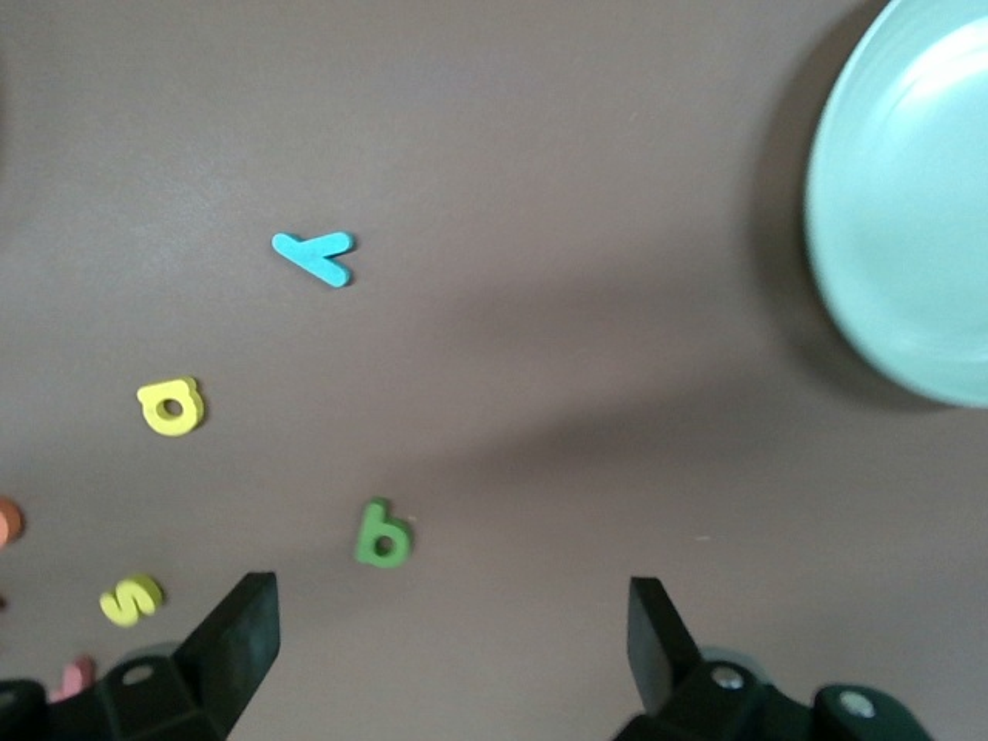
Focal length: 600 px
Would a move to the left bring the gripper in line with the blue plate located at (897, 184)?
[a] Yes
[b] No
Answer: b
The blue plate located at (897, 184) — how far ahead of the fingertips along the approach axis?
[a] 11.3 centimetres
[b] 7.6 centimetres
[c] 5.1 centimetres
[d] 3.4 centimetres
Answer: a
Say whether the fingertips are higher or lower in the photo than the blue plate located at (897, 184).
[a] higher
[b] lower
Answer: b
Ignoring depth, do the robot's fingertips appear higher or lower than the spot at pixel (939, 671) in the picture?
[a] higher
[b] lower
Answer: a
